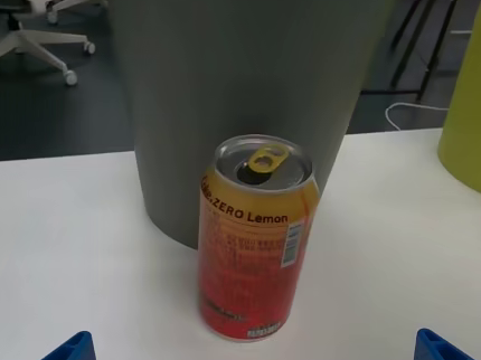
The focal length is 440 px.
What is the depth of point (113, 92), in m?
2.048
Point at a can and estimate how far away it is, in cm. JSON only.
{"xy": [255, 238], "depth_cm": 22.5}
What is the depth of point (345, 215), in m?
0.409
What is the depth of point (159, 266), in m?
0.332
